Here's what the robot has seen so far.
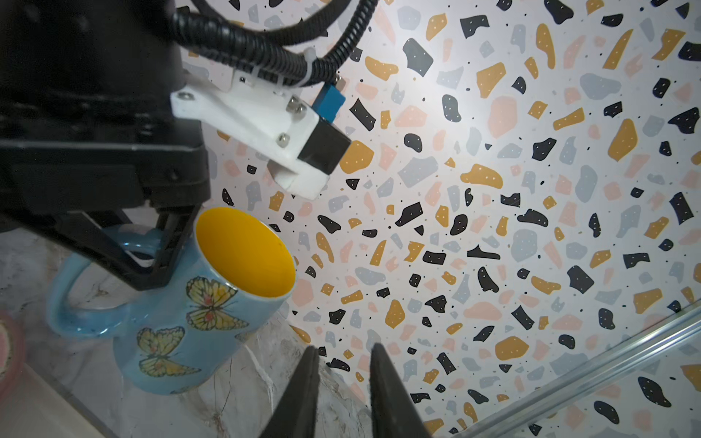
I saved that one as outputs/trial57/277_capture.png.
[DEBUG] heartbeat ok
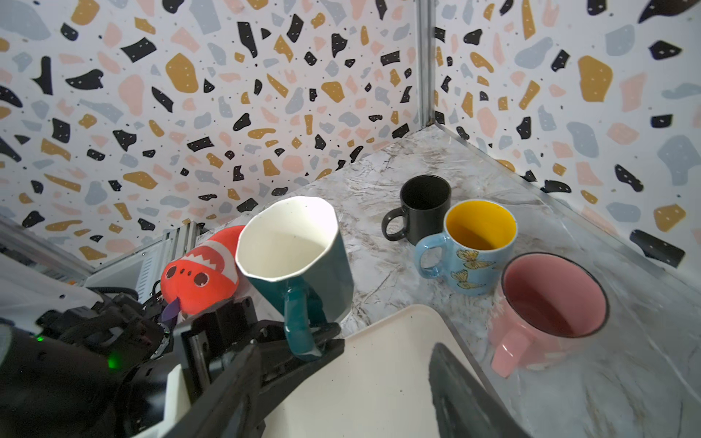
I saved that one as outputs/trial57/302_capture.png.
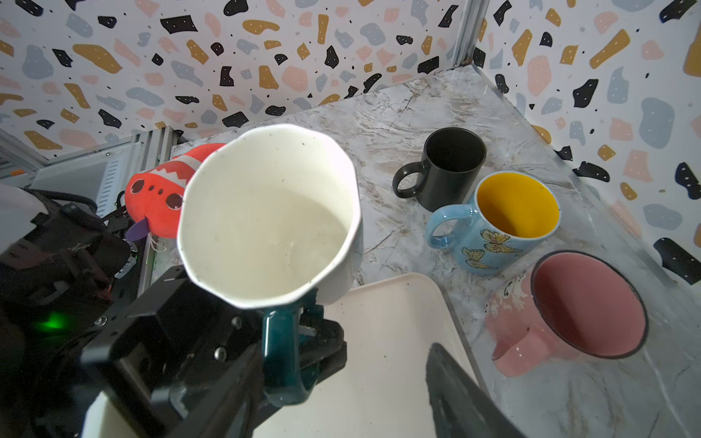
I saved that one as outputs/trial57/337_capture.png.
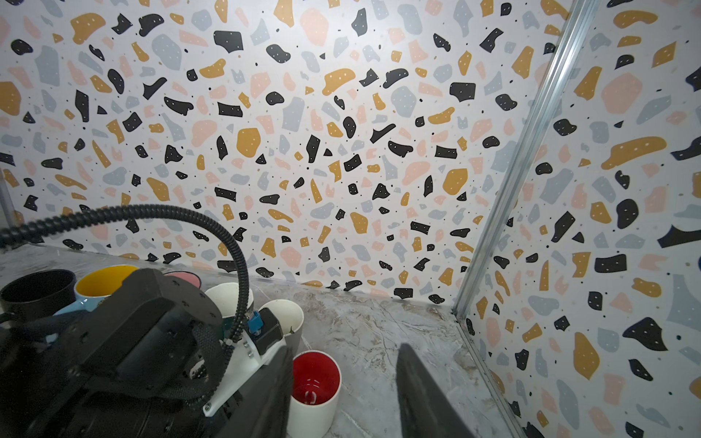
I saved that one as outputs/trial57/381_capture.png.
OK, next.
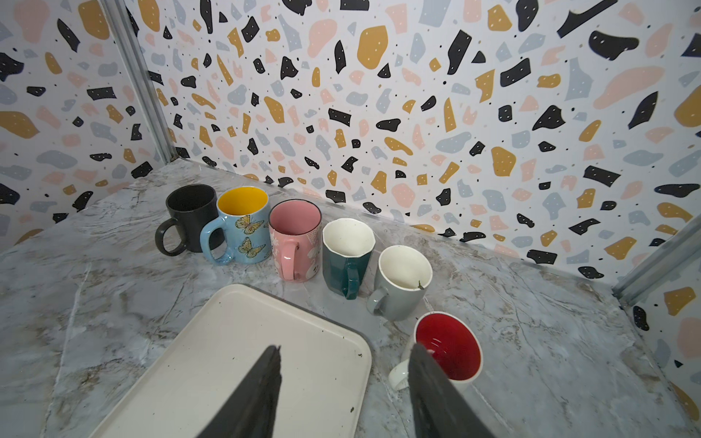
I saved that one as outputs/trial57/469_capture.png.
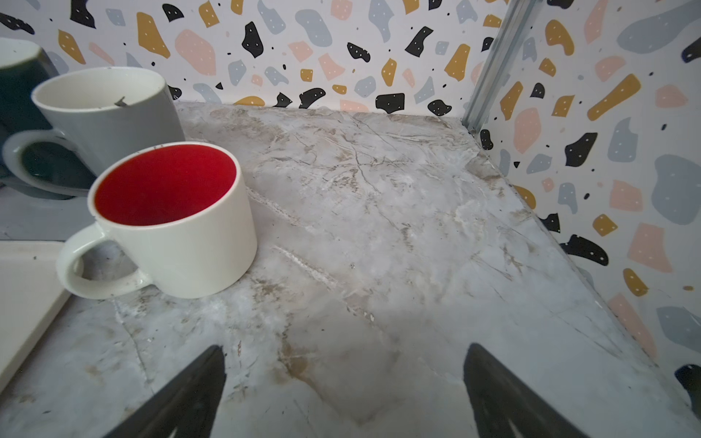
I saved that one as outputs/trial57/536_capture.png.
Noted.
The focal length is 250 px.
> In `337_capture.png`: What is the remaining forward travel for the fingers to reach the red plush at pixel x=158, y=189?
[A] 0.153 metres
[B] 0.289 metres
B
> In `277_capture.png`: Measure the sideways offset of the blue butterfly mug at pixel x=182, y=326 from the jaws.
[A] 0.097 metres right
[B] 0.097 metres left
B
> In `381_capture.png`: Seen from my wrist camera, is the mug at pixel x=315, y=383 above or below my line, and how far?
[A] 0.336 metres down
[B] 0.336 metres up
A
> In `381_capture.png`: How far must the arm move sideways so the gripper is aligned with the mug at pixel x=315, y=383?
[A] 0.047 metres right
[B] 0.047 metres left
B
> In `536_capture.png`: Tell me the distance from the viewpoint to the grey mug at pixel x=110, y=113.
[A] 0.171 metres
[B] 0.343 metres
A
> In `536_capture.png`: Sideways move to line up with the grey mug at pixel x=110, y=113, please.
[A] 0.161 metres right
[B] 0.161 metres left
B
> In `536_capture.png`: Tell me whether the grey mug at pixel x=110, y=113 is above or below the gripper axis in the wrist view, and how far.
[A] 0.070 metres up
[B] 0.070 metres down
A
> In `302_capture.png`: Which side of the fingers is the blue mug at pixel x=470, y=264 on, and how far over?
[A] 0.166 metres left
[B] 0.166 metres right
B
